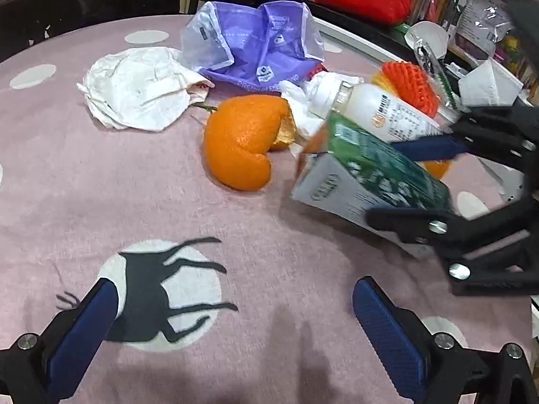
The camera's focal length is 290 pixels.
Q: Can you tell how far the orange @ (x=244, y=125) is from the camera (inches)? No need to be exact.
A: approx. 8 in
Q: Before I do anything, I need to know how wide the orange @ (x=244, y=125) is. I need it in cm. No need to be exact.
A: approx. 5 cm
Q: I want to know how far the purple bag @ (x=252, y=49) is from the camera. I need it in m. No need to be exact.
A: approx. 0.26 m
